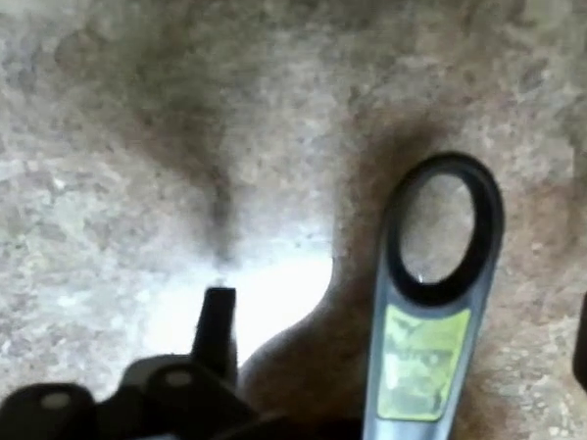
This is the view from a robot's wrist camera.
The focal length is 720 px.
<question>Quick one: the surface at (81, 324) or the grey handle at (462, 320), which is farther out from the camera?
(A) the surface at (81, 324)
(B) the grey handle at (462, 320)</question>
<answer>(A) the surface at (81, 324)</answer>
<question>does the surface at (312, 268) exceed 110 mm in distance from the camera
(A) No
(B) Yes</question>
<answer>(B) Yes</answer>
<question>Is the distance from the camera to the surface at (118, 288) smaller than the distance from the camera to the surface at (210, 335)?
(A) No
(B) Yes</question>
<answer>(A) No</answer>
<question>What is the depth value of the yellow-green label at (420, 365)?
(A) 269 mm
(B) 78 mm
(C) 145 mm</question>
<answer>(C) 145 mm</answer>
<question>depth of the surface at (537, 64)
(A) 257 mm
(B) 417 mm
(C) 159 mm</question>
<answer>(C) 159 mm</answer>
<question>Report the depth value at the surface at (66, 54).
(A) 88 mm
(B) 29 mm
(C) 153 mm
(D) 51 mm</question>
<answer>(C) 153 mm</answer>
<question>Estimate the distance from the camera to the surface at (385, 130).
(A) 81 mm
(B) 40 mm
(C) 20 mm
(D) 164 mm</question>
<answer>(D) 164 mm</answer>
<question>how far is it the yellow-green label at (420, 365) to the grey handle at (462, 320)
In millimetres, please.</question>
<answer>13 mm</answer>
